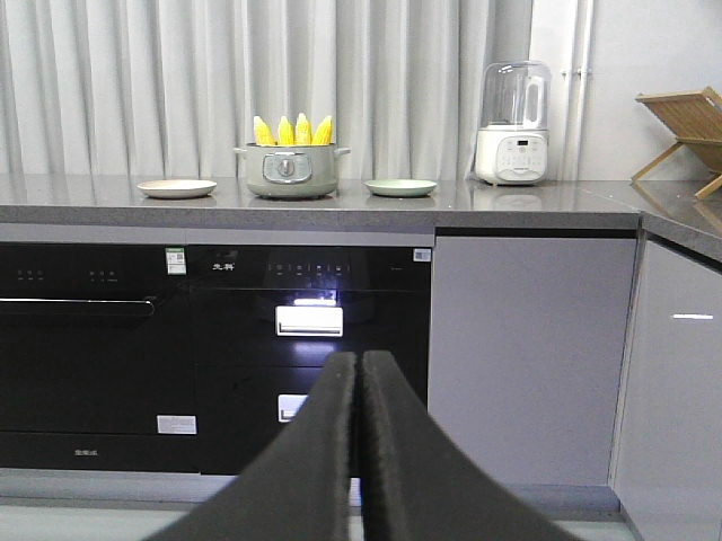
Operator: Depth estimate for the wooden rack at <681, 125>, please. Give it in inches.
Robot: About 65.5 in.
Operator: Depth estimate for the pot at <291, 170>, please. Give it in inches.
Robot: About 53.7 in.
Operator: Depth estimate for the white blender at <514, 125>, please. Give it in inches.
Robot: About 66.5 in.
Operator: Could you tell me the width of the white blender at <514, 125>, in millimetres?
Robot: About 214 mm, judging by the image.
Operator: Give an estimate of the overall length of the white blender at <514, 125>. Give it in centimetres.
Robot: Best guess, 36.1 cm.
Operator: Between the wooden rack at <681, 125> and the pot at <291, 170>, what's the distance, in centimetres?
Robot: My estimate is 116.5 cm.
